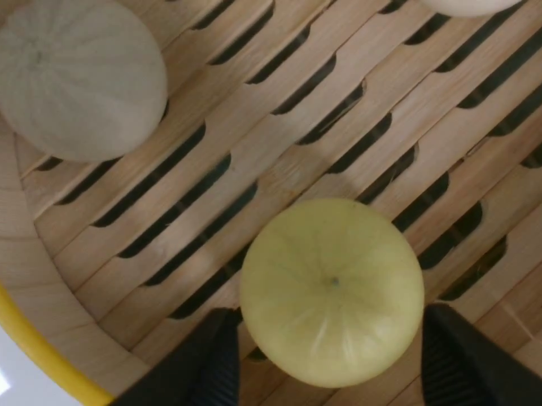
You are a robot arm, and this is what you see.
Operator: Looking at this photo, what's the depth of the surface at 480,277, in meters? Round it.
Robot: 0.17 m.
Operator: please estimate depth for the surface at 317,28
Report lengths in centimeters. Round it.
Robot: 18 cm.
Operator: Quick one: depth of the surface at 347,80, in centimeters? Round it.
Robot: 18 cm.
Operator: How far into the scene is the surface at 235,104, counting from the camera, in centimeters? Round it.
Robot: 18 cm.
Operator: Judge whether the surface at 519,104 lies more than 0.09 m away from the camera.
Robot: Yep.
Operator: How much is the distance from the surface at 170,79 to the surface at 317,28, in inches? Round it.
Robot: 2 in.
